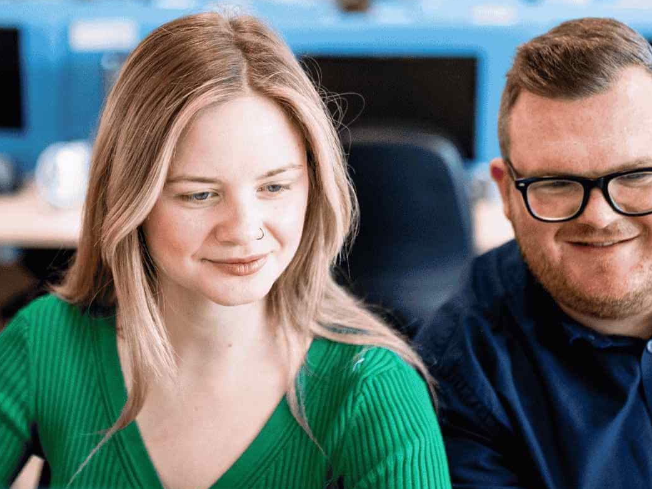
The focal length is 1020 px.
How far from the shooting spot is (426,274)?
2318 millimetres

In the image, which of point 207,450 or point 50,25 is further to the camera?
point 50,25

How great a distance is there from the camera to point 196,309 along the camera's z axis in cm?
103

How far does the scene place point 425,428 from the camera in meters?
0.97

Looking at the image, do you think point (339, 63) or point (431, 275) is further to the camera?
point (339, 63)

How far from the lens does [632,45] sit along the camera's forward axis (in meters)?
1.08

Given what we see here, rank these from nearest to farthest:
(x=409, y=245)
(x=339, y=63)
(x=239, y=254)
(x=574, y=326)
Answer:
(x=239, y=254)
(x=574, y=326)
(x=409, y=245)
(x=339, y=63)

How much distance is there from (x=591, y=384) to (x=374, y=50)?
2036 millimetres

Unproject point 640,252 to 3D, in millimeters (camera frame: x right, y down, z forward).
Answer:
(326, 8, 1081)

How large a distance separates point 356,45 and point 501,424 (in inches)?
82.2

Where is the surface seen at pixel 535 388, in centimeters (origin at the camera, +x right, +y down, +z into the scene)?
(23, 16, 114)

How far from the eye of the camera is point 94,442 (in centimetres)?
102

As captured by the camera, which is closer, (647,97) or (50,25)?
(647,97)

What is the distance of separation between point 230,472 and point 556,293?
1.31ft

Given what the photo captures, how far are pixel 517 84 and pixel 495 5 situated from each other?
8.34ft

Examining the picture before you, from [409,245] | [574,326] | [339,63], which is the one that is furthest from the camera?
[339,63]

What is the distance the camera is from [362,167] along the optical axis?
221 cm

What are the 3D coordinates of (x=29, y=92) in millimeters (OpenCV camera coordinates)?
(-926, -473, 3145)

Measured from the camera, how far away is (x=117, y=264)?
0.99 meters

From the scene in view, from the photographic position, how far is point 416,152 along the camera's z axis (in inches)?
86.5

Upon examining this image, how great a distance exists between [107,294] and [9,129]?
7.02 ft

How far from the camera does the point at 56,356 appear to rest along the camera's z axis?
1.06 meters

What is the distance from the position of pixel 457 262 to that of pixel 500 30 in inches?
38.3
